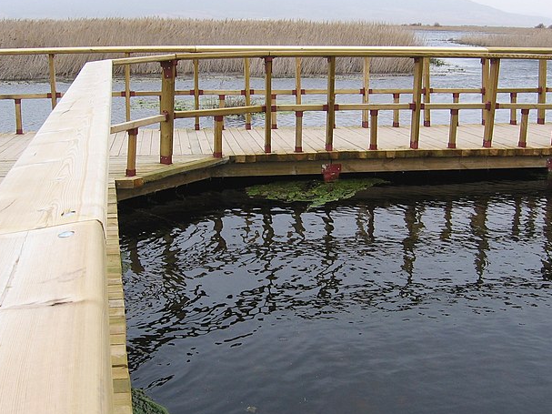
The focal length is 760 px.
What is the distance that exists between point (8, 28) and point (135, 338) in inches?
784

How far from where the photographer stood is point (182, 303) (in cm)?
507

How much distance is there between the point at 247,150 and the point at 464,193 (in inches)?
90.9

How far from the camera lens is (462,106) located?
805 centimetres

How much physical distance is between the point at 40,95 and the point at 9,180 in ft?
23.2

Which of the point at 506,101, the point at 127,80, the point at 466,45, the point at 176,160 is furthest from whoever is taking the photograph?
the point at 466,45

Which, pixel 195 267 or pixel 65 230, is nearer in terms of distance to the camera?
pixel 65 230

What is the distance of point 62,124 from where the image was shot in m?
2.94

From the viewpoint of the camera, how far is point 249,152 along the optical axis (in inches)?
311

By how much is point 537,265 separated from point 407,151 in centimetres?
247

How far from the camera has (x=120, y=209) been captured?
23.2ft

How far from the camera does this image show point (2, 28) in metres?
22.4

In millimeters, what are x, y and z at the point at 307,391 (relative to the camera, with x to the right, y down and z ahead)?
(163, 945, 3897)

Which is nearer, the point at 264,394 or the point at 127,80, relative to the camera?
the point at 264,394

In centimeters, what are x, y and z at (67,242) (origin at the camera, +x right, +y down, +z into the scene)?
(-37, 6, 135)

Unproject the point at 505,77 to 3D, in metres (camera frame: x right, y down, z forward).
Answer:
(6.80, -3.83, 22.61)

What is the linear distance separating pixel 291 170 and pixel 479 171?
2.23 meters

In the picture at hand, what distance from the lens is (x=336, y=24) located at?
74.5 feet

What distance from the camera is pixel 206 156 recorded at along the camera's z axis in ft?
25.1

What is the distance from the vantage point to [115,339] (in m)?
2.88

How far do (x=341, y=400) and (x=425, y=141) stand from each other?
17.6 ft

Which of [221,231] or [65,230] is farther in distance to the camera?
[221,231]

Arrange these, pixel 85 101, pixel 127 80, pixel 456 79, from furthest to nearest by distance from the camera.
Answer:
pixel 456 79, pixel 127 80, pixel 85 101
